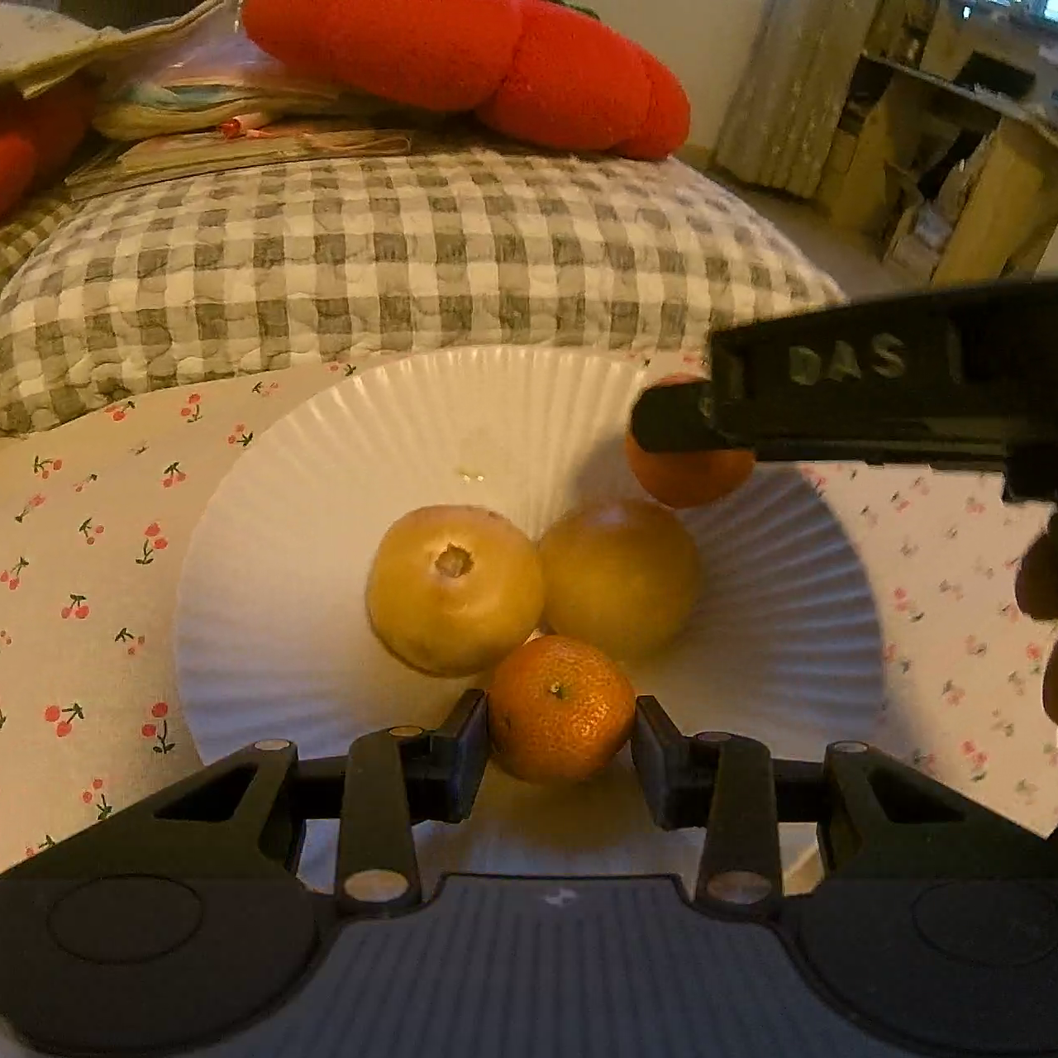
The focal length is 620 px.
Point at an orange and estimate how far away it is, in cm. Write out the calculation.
Position in the image: (561, 702)
Opposite edges: (562, 636), (562, 783)
Apparent size = 783 - 636 = 147 px
Actual size: about 3.4 cm
Distance = focal length * actual size / apparent size = 620 * 3.4 / 147 = 14.3 cm
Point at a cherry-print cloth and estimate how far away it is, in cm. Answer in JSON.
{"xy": [51, 554], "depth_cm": 18.8}
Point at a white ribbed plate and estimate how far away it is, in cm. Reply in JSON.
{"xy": [516, 431], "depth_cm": 22.9}
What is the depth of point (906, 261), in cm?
155.4
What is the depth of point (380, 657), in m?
0.177
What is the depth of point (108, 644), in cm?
17.5
